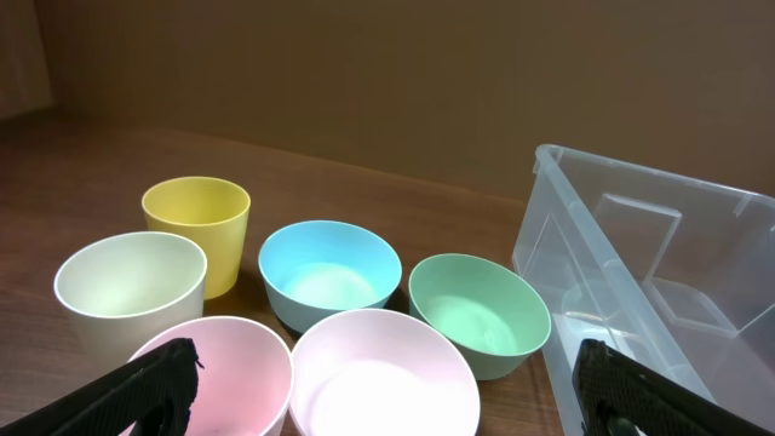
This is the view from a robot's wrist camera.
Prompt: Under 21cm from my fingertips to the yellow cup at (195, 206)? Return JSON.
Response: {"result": false}

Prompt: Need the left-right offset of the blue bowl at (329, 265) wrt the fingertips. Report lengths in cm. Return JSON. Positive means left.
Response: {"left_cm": 6}

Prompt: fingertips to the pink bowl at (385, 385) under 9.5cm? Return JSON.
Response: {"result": false}

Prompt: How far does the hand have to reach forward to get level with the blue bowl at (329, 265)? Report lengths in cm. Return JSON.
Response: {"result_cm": 26}

